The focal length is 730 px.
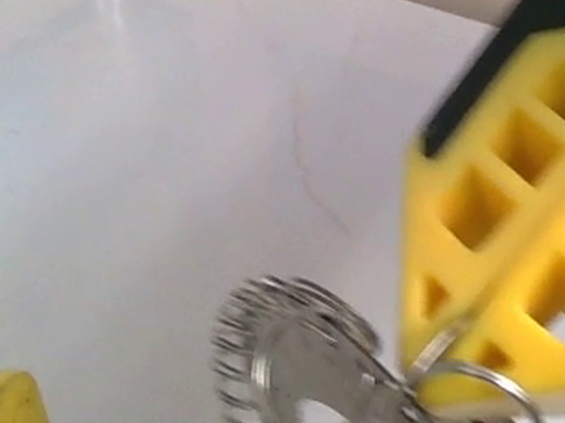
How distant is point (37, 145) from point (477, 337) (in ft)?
1.72

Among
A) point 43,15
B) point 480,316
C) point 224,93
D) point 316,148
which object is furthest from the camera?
point 43,15

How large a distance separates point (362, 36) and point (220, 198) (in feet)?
0.80

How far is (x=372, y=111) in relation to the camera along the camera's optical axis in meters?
0.61

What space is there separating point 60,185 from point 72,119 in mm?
74

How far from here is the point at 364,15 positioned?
2.322 feet

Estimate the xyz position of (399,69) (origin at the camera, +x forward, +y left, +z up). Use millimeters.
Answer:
(645, -106, 129)

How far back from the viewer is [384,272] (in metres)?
0.49

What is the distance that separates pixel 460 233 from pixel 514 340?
0.02m

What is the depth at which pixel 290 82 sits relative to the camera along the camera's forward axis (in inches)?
24.90

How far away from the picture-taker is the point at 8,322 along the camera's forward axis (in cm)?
47.1

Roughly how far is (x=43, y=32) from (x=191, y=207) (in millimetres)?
269

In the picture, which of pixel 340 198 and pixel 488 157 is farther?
pixel 340 198

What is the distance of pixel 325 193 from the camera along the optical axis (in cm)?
54.3

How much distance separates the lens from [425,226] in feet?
0.37

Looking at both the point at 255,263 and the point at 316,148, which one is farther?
the point at 316,148

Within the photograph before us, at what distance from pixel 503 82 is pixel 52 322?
412mm

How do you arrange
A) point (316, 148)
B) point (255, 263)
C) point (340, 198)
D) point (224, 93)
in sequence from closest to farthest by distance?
point (255, 263) → point (340, 198) → point (316, 148) → point (224, 93)

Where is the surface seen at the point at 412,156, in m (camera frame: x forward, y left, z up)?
(0.115, -0.021, 0.009)

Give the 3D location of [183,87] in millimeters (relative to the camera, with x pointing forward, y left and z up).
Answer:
(628, 83, 106)

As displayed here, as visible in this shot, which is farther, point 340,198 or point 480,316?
point 340,198

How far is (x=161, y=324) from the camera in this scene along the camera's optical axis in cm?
46.9

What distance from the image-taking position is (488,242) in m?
0.11
